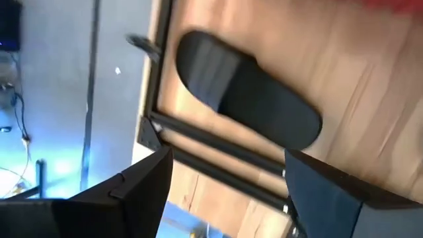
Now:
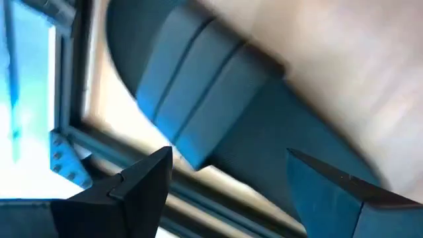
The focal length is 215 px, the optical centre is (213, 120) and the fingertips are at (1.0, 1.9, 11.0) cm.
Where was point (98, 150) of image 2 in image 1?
[165, 122]
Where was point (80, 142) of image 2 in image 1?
[156, 120]
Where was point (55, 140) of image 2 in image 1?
[142, 120]
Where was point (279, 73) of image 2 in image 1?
[255, 61]
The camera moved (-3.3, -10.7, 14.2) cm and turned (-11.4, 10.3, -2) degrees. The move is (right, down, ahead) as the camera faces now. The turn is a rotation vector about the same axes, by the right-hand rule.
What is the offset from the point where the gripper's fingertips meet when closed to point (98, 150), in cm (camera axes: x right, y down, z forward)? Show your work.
In image 1: (165, 122)
Lens distortion: small
With the camera's turn undone = (165, 122) rotated by (11.4, -10.3, 2) degrees = (121, 75)
Disparity in y = 75 - 150 = -75 px
Pixels from centre = 75 - 120 = -45 px
Depth = (focal length * move down - pixels from centre * move ahead) / disparity = (215 * (-10.7) - (-45) * 14.2) / (-75) = (-2300.5 - (-639)) / (-75) = -1661.5 / (-75) = 22.2 cm
Right of the camera = (x - centre x) * depth / focal length = (98 - 213) * 22.2 / 215 = -11.9 cm
Down from the camera = (y - centre y) * depth / focal length = (150 - 120) * 22.2 / 215 = 3.1 cm
Offset = (right, down, depth) - fingertips = (-11.9, 3.1, 22.2) - (1.0, 1.9, 11.0) = (-12.9, 1.2, 11.2) cm
Between the fingers? no
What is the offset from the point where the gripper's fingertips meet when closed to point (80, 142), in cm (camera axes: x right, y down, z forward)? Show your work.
In image 1: (156, 120)
Lens distortion: small
With the camera's turn undone = (156, 120) rotated by (11.4, -10.3, 2) degrees = (111, 72)
Disparity in y = 72 - 142 = -70 px
Pixels from centre = 72 - 120 = -48 px
Depth = (focal length * move down - pixels from centre * move ahead) / disparity = (215 * (-10.7) - (-48) * 14.2) / (-70) = (-2300.5 - (-681.6)) / (-70) = -1618.9 / (-70) = 23.1 cm
Right of the camera = (x - centre x) * depth / focal length = (80 - 213) * 23.1 / 215 = -14.3 cm
Down from the camera = (y - centre y) * depth / focal length = (142 - 120) * 23.1 / 215 = 2.4 cm
Offset = (right, down, depth) - fingertips = (-14.3, 2.4, 23.1) - (1.0, 1.9, 11.0) = (-15.3, 0.5, 12.1) cm
Between the fingers? no
